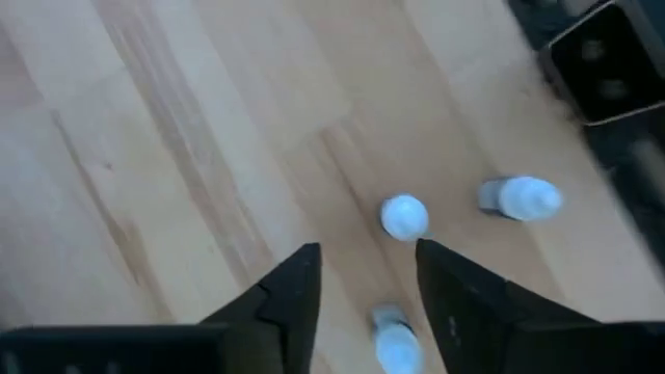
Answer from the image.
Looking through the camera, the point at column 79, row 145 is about 175 millimetres away.
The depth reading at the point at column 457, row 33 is 166 millimetres.
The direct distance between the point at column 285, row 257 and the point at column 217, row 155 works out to 62 millimetres.
